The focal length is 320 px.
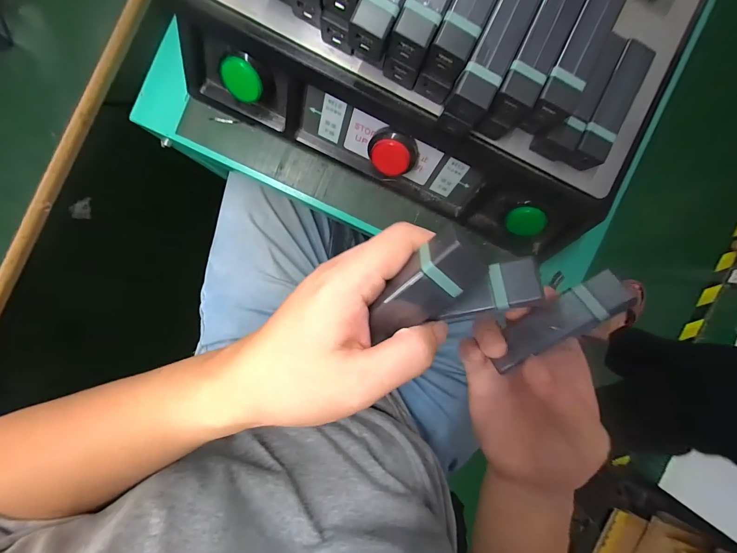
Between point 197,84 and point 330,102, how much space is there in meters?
0.129

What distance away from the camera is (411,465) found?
340mm

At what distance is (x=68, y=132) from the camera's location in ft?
0.897

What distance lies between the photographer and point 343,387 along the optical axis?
0.154 metres

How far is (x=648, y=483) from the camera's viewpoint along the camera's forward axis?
3.456 feet

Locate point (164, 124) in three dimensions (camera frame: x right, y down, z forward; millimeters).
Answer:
(-197, -147, 314)

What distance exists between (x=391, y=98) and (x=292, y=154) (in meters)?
0.120

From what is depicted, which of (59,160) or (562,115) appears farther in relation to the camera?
(59,160)

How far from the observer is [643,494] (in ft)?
3.474

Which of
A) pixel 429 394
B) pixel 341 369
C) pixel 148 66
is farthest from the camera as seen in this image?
pixel 429 394

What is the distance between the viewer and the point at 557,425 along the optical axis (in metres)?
0.208

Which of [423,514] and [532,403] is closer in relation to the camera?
[532,403]

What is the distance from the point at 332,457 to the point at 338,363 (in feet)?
0.616

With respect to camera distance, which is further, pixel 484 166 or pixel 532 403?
pixel 484 166

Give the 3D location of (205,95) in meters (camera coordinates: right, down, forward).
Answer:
(-0.153, -0.170, 0.304)

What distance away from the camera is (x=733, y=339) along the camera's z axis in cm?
104.4

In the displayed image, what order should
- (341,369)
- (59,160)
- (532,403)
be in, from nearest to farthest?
(341,369), (532,403), (59,160)

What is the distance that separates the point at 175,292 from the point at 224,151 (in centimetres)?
20.9

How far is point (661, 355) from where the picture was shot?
789mm

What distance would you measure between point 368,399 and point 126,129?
0.361 metres

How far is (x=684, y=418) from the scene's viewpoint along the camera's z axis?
0.749m

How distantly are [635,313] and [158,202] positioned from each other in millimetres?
1219

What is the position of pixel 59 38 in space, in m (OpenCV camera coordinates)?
(-0.264, -0.203, 0.276)
